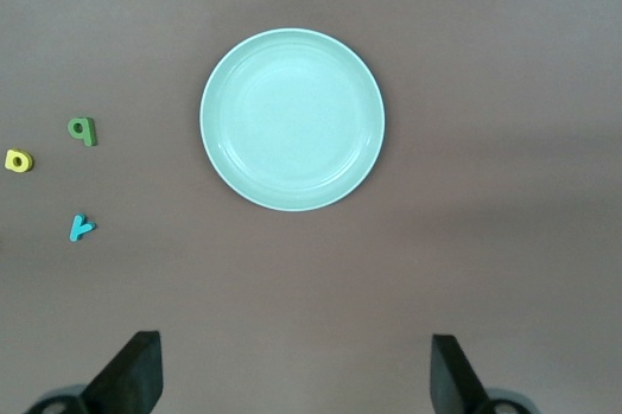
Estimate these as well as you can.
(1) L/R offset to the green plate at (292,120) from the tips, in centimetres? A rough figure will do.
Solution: left 3 centimetres
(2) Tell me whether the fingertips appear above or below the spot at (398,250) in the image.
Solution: below
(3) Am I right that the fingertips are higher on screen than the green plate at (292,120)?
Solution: no
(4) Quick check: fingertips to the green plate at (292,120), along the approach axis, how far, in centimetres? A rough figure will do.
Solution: 36 centimetres
